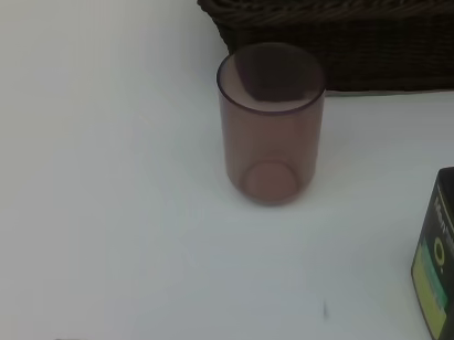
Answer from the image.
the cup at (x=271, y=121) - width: 0.063 m
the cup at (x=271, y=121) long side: 0.110 m
